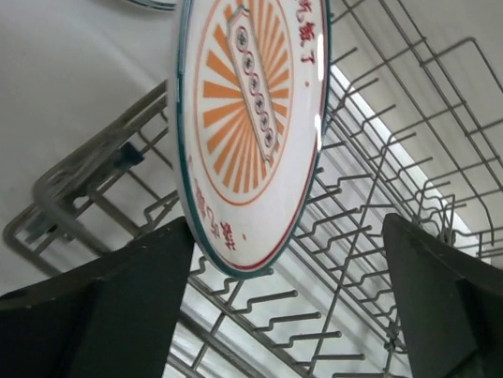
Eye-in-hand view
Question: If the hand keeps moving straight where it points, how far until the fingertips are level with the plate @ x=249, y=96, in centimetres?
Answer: 7.6 centimetres

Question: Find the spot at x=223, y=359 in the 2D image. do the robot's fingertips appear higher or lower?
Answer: Higher

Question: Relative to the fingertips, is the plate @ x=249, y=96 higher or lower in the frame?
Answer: Higher

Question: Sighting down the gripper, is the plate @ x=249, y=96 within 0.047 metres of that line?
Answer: Yes

